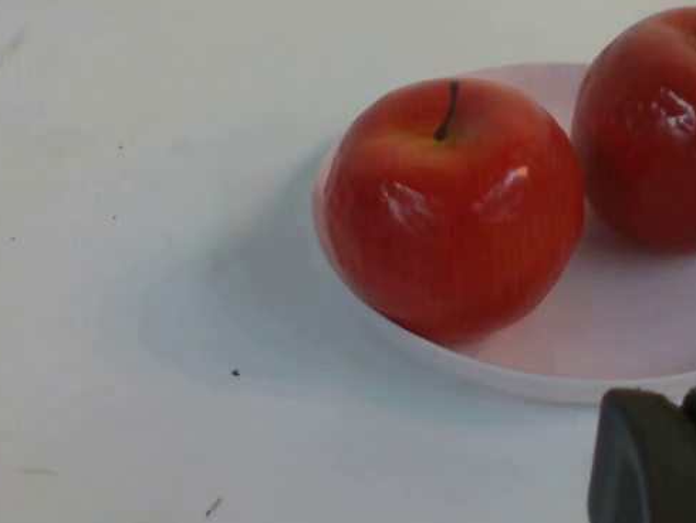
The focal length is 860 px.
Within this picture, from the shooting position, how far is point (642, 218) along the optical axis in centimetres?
28.3

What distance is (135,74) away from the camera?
0.442m

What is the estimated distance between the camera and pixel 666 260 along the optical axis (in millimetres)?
310

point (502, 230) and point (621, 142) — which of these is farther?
point (621, 142)

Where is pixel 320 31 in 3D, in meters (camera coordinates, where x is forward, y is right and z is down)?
(0.464, -0.015, -0.123)

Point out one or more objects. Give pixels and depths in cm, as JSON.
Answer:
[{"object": "pink plate", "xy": [655, 331], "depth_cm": 28.6}]

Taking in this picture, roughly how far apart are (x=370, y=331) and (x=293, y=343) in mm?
27

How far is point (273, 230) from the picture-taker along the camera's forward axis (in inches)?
13.45

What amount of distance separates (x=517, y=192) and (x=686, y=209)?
0.067 m

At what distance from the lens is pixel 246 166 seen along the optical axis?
37.6cm

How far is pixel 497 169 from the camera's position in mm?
241

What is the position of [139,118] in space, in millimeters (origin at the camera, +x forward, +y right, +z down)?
(411, -99, -68)

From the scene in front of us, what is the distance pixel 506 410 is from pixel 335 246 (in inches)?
2.91

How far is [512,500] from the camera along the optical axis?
24.5 centimetres

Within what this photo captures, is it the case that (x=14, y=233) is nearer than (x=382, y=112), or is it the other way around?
(x=382, y=112)

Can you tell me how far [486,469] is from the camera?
9.97 inches

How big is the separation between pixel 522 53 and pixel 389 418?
0.234 m

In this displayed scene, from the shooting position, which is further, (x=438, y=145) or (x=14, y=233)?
(x=14, y=233)
